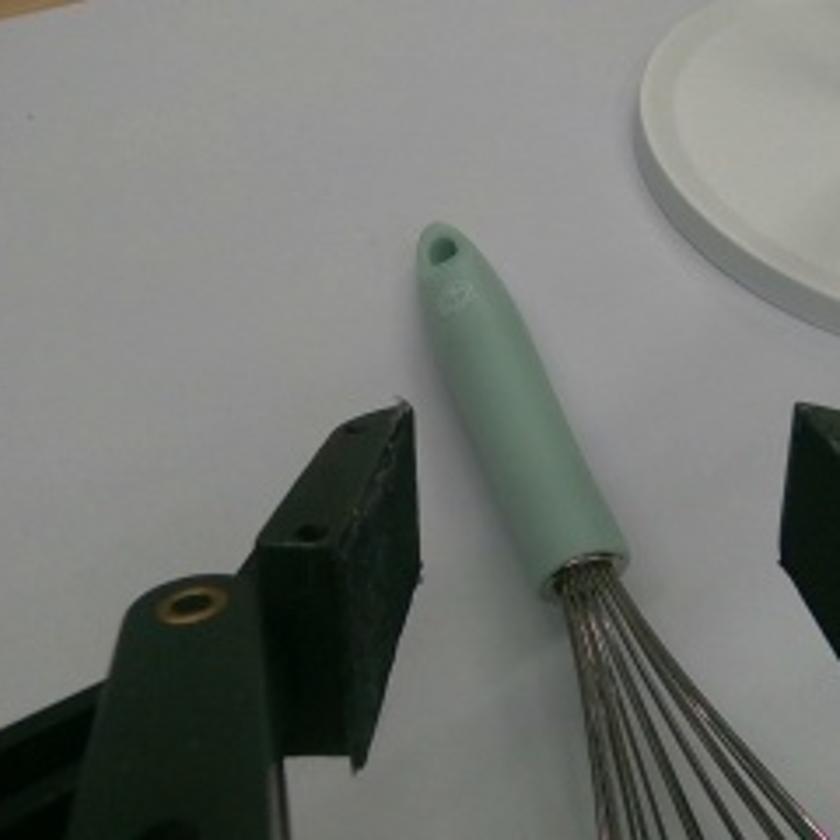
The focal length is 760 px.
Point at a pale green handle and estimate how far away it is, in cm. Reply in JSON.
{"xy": [565, 526], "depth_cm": 15.8}
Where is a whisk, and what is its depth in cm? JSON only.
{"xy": [663, 740], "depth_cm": 15.6}
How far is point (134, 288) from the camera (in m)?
0.23
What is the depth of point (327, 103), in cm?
28.9
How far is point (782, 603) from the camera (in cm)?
17.8
